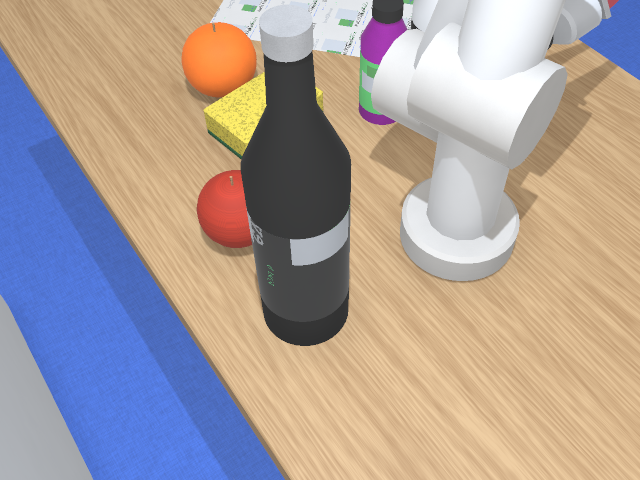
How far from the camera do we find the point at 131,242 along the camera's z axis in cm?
70.7

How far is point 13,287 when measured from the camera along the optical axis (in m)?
1.44

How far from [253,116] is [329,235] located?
27.8cm

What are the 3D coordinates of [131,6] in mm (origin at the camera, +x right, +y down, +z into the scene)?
(-242, -300, 924)

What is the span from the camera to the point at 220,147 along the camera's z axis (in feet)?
2.51

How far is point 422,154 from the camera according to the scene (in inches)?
29.63

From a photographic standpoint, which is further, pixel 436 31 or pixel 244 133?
pixel 244 133

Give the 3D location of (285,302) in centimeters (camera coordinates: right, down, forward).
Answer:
(-2.7, 4.9, 56.6)

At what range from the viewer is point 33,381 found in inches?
43.79

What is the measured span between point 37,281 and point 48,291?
0.04 m

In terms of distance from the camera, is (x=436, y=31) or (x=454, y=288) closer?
(x=436, y=31)

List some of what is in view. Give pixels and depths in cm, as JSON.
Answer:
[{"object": "bottle", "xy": [297, 191], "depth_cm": 46.5}]

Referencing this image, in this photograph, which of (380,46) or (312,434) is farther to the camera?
(380,46)

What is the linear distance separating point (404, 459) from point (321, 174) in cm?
23.9

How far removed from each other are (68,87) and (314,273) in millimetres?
459

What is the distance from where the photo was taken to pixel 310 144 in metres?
0.45

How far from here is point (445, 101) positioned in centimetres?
52.3

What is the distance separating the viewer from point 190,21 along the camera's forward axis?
0.90 metres
